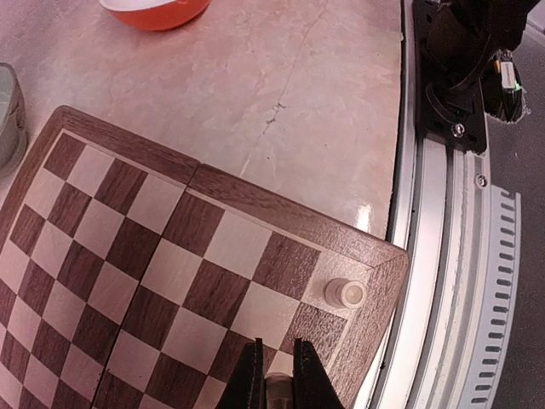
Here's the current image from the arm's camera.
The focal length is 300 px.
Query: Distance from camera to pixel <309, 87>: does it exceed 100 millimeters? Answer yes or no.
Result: Yes
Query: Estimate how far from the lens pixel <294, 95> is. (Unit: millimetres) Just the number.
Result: 228
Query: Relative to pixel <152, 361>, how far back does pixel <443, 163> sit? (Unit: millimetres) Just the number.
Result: 68
